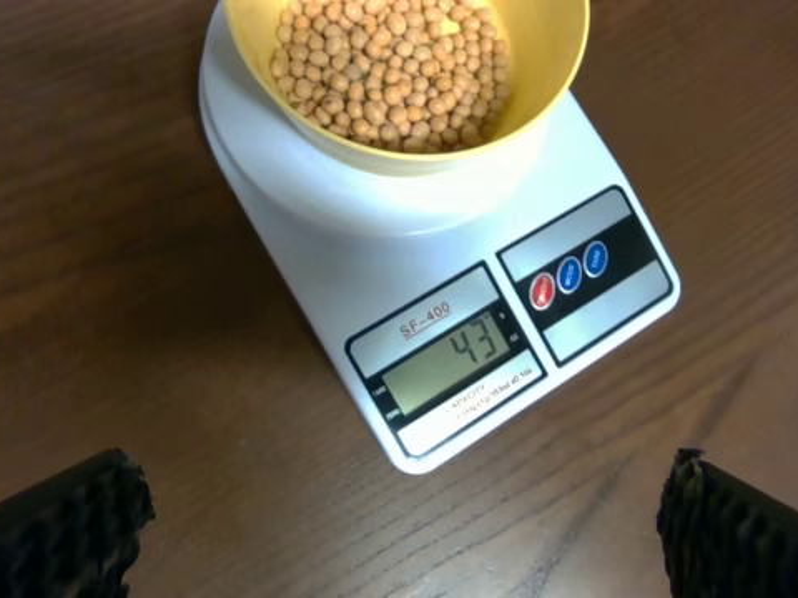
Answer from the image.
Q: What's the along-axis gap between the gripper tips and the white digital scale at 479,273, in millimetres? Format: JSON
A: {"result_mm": 135}
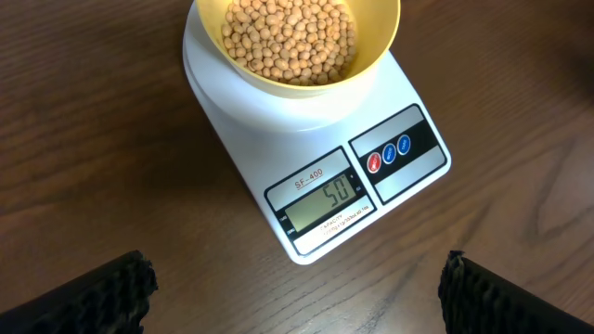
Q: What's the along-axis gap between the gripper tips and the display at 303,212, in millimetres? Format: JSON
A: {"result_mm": 108}
